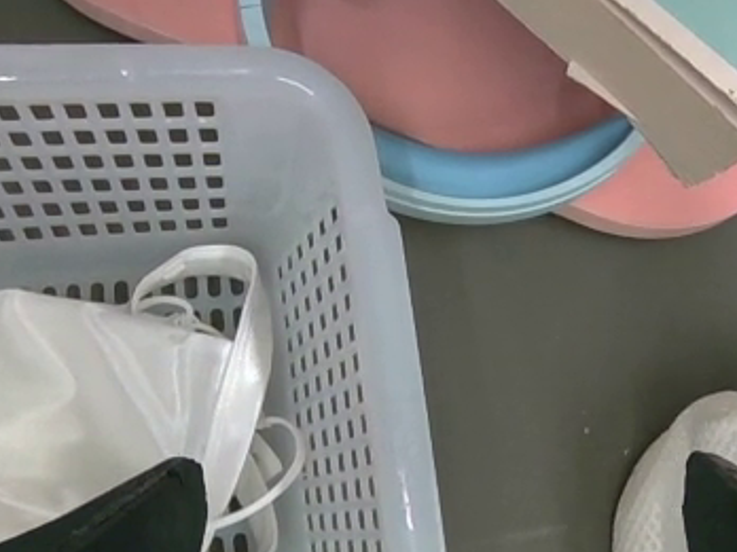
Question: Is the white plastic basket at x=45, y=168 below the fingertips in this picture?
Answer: no

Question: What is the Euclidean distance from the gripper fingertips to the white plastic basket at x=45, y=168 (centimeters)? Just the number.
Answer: 22.1

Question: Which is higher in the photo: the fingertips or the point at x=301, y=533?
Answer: the fingertips

